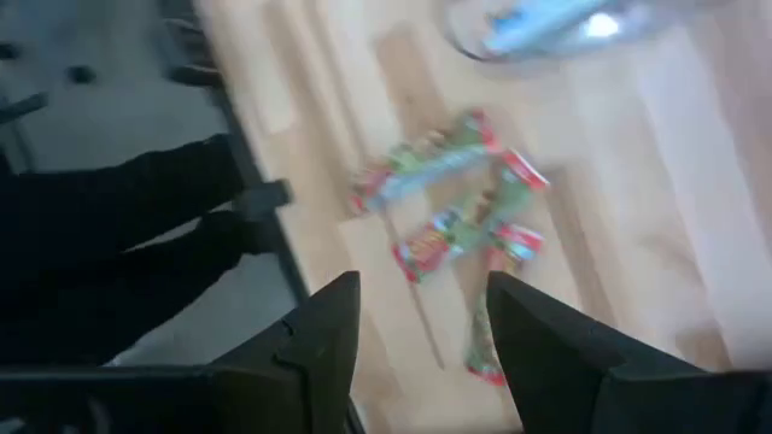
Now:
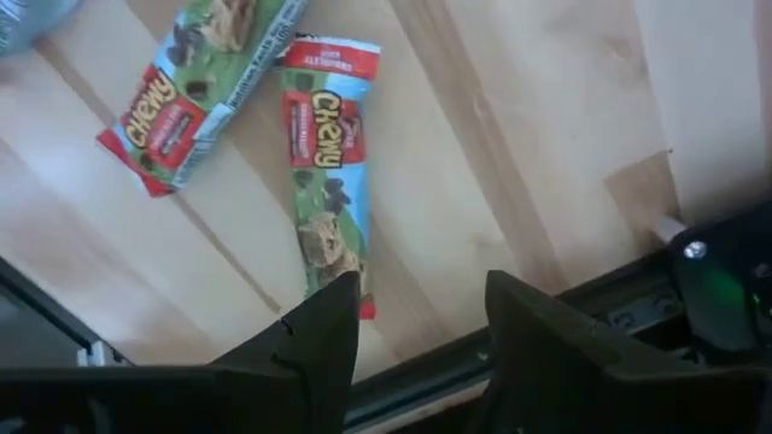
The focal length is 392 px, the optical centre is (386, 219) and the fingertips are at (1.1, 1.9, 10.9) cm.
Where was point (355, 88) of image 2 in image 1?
[526, 253]
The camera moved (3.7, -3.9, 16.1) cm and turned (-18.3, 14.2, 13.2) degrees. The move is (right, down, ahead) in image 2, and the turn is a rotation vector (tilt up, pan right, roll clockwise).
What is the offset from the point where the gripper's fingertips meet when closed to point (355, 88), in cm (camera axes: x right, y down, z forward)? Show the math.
Match in image 1: (526, 253)
Lens distortion: small
Without the rotation = (526, 253) rotated by (18.3, -14.2, -13.2) degrees = (416, 107)
Disparity in x = 416 - 355 = 61 px
Pixels from centre = 416 - 386 = 30 px
Depth = (focal length × move right - pixels from centre × move ahead) / disparity = (392 × 3.7 - 30 × 16.1) / 61 = (1450.4 - 483) / 61 = 967.4 / 61 = 15.9 cm
Right of the camera = (x - centre x) × depth / focal length = (355 - 386) × 15.9 / 392 = -1.3 cm
Down from the camera = (y - centre y) × depth / focal length = (88 - 219) × 15.9 / 392 = -5.3 cm
Offset = (right, down, depth) - fingertips = (-1.3, -5.3, 15.9) - (1.1, 1.9, 10.9) = (-2.4, -7.2, 5.0) cm
Between the fingers? no
